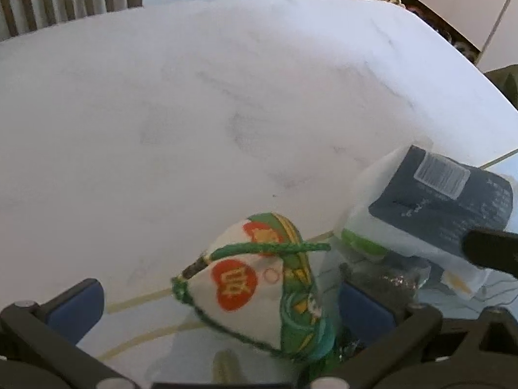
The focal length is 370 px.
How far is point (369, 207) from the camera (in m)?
0.176
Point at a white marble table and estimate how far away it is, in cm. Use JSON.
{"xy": [134, 119], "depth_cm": 24.4}
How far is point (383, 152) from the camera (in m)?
0.245
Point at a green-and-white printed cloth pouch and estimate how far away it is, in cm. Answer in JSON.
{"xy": [266, 290], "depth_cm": 14.4}
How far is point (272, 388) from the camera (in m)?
0.061
